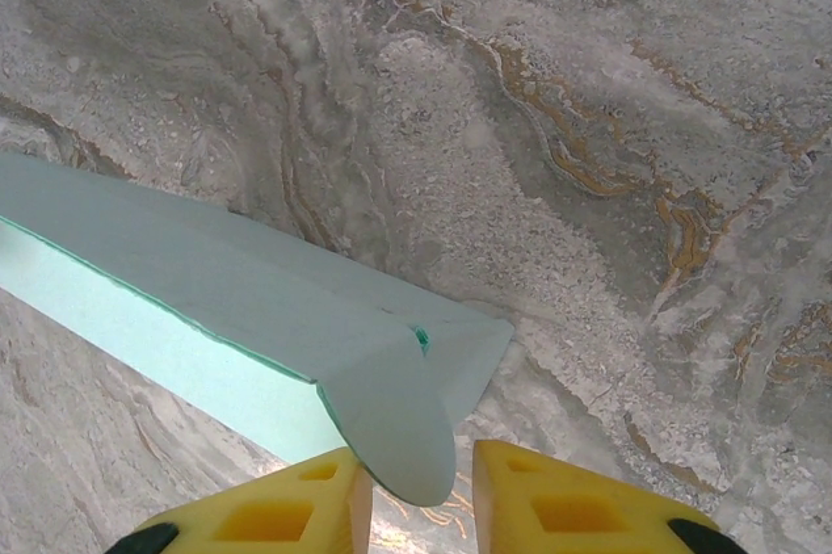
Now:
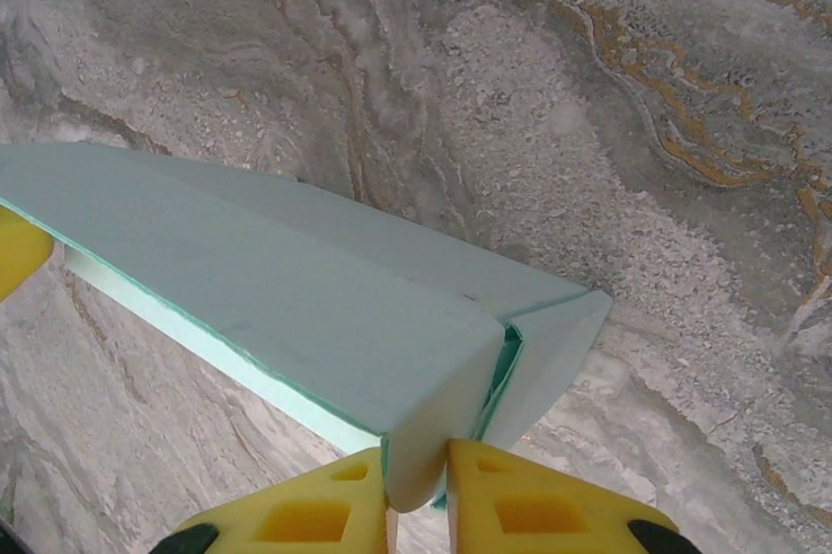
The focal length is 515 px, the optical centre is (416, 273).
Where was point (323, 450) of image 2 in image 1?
[233, 444]
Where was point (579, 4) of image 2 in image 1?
[491, 44]
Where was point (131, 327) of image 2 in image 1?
[31, 325]
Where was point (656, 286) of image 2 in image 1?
[548, 278]
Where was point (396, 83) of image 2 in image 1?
[331, 97]
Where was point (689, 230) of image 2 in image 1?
[574, 230]
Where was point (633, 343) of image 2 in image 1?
[528, 327]
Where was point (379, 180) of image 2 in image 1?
[309, 182]
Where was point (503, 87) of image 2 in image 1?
[425, 106]
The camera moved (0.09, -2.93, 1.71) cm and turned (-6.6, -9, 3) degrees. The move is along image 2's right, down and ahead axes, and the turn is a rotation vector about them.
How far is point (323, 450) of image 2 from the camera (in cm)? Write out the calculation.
Same point in image 1: (233, 444)
Lens distortion: small
Without the rotation = (233, 444) rotated by (6.6, 9, -3) degrees = (331, 381)
Shift in y = 381 - 450 = -69 px
Pixels from centre = 381 - 273 = 108 px
Depth = (focal length * move down - pixels from centre * move ahead) / shift = (515 * (-2.93) - 108 * 1.71) / (-69) = (-1508.95 - 184.68) / (-69) = -1693.63 / (-69) = 24.5 cm
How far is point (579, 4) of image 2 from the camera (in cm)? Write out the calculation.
Same point in image 1: (491, 44)
Lens distortion: small
Without the rotation = (491, 44) rotated by (6.6, 9, -3) degrees = (569, -48)
Shift in y = -48 - 4 = -52 px
Pixels from centre = -48 - 273 = -321 px
Depth = (focal length * move down - pixels from centre * move ahead) / shift = (515 * (-2.93) - (-321) * 1.71) / (-52) = (-1508.95 - (-548.91)) / (-52) = -960.04 / (-52) = 18.5 cm
